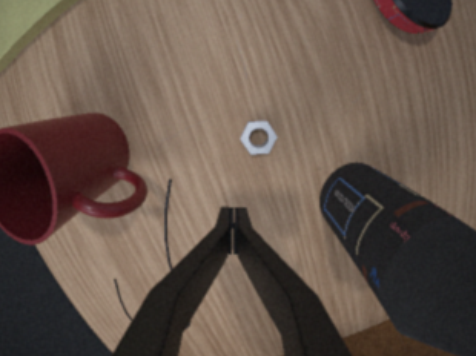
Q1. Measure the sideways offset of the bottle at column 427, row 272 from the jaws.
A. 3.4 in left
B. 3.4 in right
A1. B

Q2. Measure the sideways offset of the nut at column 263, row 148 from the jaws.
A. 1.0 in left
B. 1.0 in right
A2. B

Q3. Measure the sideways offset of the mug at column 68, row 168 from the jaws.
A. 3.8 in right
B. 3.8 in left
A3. B

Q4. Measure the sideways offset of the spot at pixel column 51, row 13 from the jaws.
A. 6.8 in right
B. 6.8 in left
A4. B

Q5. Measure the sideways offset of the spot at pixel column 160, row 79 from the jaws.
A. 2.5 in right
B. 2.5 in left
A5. B

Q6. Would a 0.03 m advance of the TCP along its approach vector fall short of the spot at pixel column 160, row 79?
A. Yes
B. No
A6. A

